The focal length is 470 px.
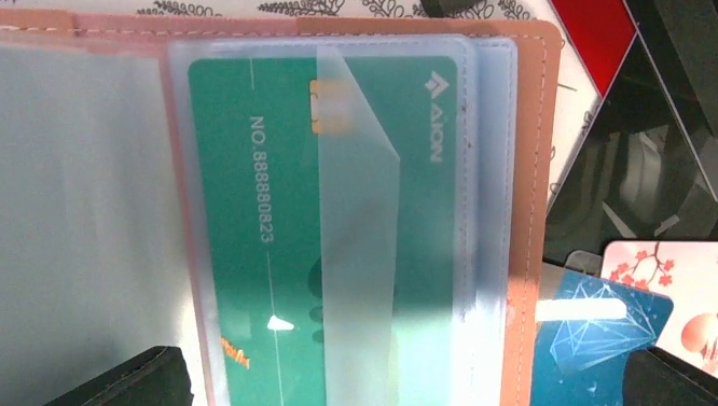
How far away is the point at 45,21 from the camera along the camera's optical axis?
96mm

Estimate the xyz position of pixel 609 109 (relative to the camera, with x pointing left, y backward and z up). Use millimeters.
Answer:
(-62, -111, 23)

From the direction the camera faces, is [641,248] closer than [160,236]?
No

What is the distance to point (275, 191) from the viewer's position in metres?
0.098

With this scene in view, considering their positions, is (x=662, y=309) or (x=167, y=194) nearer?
(x=167, y=194)

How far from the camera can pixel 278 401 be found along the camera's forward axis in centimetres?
11.4

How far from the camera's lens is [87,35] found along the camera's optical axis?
0.092 metres

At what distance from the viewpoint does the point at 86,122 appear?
0.085 m

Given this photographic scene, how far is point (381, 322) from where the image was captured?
0.107 meters

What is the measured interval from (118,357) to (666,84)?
0.137 meters

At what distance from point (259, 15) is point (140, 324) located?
2.70 inches

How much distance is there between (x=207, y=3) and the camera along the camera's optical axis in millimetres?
101

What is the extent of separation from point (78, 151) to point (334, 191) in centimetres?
4.6

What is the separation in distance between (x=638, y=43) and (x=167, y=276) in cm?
12.0

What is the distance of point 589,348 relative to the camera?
127 mm

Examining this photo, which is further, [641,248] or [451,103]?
[641,248]

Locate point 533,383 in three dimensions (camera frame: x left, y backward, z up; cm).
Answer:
(-5.0, -12.9, -5.2)

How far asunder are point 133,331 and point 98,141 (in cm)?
3.7

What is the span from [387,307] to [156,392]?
1.89 inches

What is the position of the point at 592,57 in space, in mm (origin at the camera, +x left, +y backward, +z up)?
(-56, -107, 35)

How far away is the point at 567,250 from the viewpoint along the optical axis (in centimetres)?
12.0
